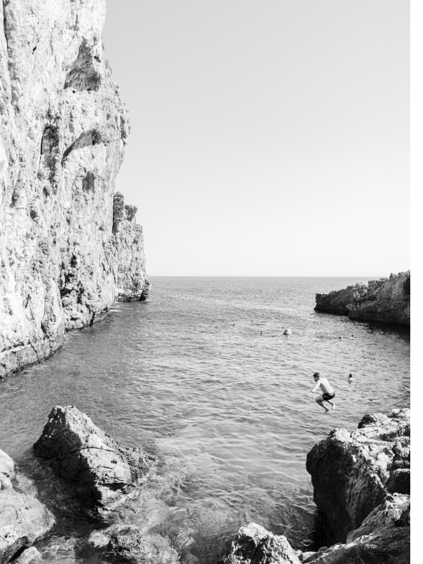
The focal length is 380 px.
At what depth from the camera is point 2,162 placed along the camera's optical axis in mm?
18405

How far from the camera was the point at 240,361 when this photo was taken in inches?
1018

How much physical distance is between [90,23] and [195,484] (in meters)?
32.0

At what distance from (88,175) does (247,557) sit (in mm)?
36830

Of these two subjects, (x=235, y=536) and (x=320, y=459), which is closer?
(x=235, y=536)

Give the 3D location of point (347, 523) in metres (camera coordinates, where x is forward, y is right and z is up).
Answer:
(7.80, 2.74, -4.89)

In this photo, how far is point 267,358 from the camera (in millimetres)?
26838

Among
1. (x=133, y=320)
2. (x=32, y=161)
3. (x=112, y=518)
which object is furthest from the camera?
(x=133, y=320)

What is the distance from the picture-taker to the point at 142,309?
55.0m

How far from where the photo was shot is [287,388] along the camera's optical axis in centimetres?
1994

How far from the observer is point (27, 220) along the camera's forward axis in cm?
2196

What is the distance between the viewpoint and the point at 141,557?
23.6 feet

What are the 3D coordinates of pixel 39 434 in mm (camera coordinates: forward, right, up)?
(12555, -5889, -5222)

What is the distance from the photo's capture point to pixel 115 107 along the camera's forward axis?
137 feet

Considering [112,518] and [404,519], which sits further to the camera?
[112,518]

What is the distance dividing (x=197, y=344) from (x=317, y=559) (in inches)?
1034

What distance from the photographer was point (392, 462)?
7.93 m

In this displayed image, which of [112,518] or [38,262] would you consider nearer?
[112,518]

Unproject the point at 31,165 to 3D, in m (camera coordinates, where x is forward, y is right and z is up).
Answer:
(23.16, -11.11, 7.17)

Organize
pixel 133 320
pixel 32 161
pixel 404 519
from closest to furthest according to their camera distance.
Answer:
pixel 404 519
pixel 32 161
pixel 133 320

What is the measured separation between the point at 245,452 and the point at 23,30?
23.3 metres

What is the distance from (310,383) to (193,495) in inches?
498

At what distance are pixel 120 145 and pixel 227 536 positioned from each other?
46.1 meters
